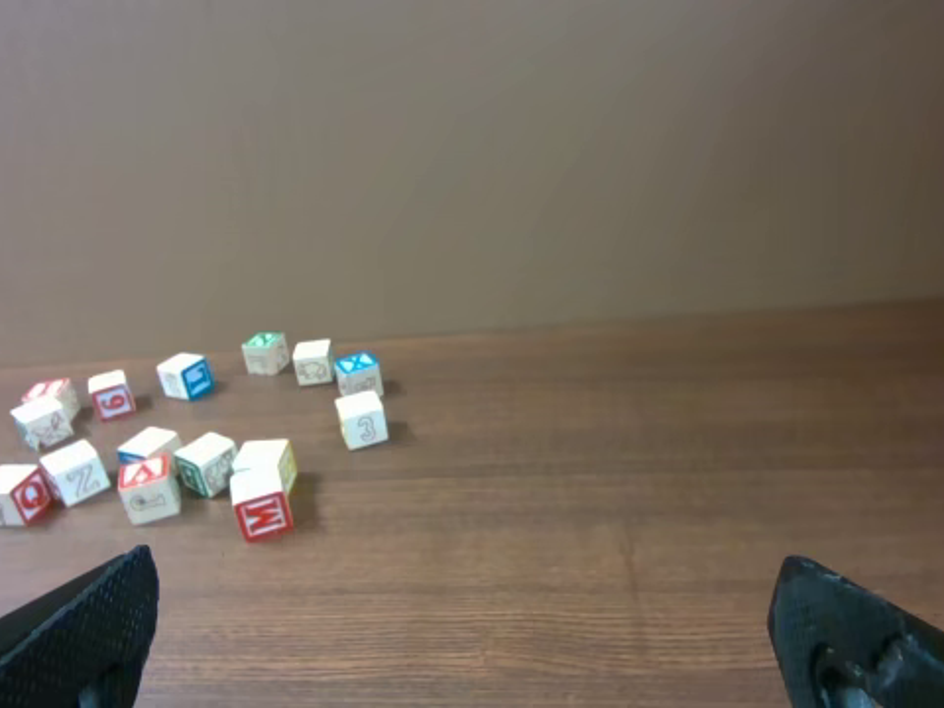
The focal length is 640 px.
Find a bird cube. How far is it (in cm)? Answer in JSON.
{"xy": [148, 474], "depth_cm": 40.8}
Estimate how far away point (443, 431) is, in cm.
47.6
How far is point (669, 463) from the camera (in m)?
0.415
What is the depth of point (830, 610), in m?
0.080
